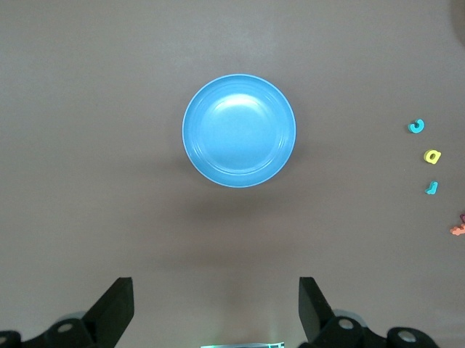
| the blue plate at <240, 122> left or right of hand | Right |
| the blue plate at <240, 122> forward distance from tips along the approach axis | 351 millimetres |
